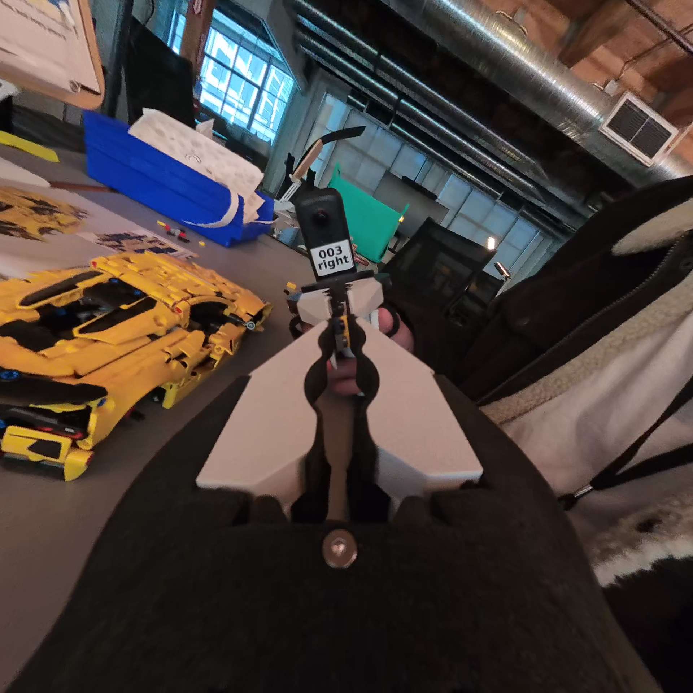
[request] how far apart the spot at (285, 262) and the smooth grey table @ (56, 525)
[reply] approximately 61.1cm
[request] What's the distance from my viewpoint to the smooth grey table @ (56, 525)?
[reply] approximately 13.3cm
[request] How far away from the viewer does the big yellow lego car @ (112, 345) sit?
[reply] approximately 16.7cm
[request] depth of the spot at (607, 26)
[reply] approximately 245.0cm
